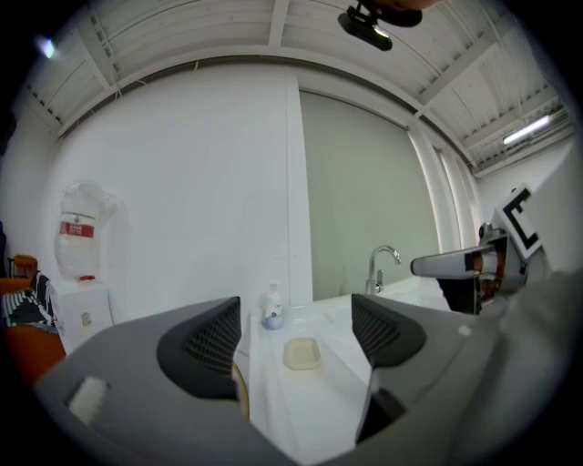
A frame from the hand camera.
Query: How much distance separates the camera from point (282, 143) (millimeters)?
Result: The depth is 622 mm.
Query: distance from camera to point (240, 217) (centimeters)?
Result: Roughly 52.8 cm.
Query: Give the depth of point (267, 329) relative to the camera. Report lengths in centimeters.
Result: Maybe 39.3 cm.
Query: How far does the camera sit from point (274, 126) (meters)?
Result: That's 0.631 m.
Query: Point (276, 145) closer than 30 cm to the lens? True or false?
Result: false
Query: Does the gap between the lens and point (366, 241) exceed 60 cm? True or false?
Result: true
